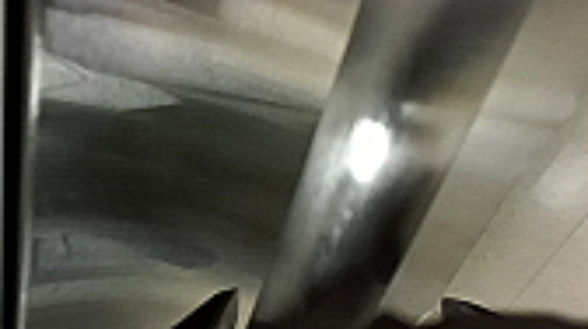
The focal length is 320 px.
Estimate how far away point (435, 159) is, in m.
0.123
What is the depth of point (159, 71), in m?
0.191
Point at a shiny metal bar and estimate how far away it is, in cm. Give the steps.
Position in the image: (428, 47)
Edge pixels: (317, 138), (439, 182)
Size in the image = sqrt((439 - 317)^2 + (182 - 138)^2) = 130 px
Real size ≈ 5.2 cm
Depth = focal length * real size / size in the image = 320 * 5.2 / 130 = 12.8 cm
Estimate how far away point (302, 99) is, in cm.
23.4
